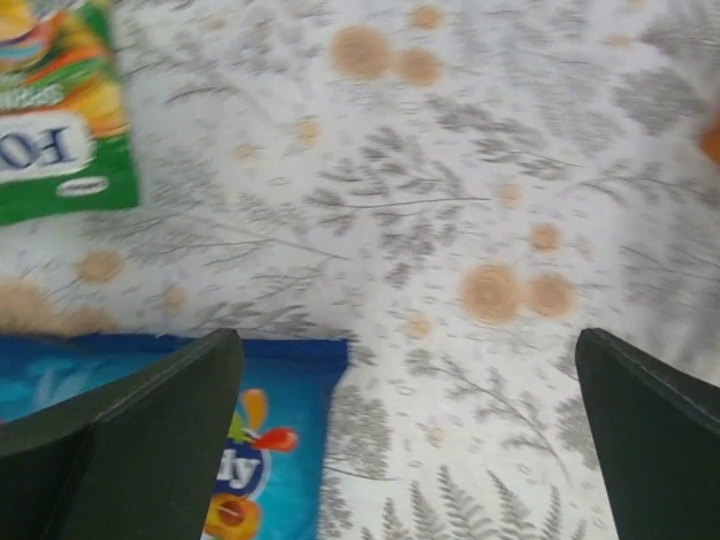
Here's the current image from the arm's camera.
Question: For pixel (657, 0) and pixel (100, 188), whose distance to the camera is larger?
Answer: pixel (657, 0)

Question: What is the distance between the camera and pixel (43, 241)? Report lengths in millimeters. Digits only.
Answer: 348

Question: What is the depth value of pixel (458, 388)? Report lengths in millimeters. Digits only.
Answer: 353

